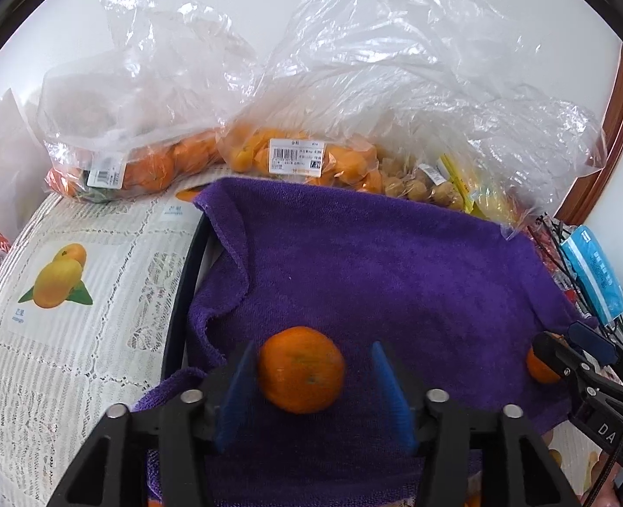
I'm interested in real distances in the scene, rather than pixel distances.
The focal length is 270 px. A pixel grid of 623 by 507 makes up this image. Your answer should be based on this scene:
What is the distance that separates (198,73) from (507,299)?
32.0cm

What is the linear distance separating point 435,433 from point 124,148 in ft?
0.873

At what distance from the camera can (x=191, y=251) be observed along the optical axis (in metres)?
0.143

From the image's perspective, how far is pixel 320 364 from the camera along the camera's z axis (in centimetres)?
11.0

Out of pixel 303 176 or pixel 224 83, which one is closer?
pixel 224 83

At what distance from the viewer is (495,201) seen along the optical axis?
0.223 metres

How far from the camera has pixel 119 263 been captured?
16.4cm

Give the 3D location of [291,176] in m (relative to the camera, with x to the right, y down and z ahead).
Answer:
(-0.021, -0.078, 0.264)

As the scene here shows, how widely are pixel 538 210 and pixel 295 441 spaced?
0.865 ft

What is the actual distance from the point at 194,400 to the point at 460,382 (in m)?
0.162

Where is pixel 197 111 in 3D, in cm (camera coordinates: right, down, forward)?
(-6.9, -8.8, 13.7)

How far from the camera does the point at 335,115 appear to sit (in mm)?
219

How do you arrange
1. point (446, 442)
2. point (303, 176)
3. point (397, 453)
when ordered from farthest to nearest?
point (303, 176)
point (397, 453)
point (446, 442)

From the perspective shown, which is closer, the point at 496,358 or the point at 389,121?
the point at 496,358

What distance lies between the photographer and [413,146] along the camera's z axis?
0.264 meters

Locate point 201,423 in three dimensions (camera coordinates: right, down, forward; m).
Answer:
(-0.034, 0.050, 0.064)

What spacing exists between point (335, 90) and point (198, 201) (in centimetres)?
14.1

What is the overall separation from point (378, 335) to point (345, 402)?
5.1 centimetres

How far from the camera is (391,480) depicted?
7.7 centimetres

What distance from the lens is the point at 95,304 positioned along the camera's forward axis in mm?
137

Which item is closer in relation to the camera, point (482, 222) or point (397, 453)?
point (397, 453)

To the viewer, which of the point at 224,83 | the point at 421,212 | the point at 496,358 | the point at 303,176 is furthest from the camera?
the point at 303,176

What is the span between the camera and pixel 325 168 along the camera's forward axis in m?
0.258
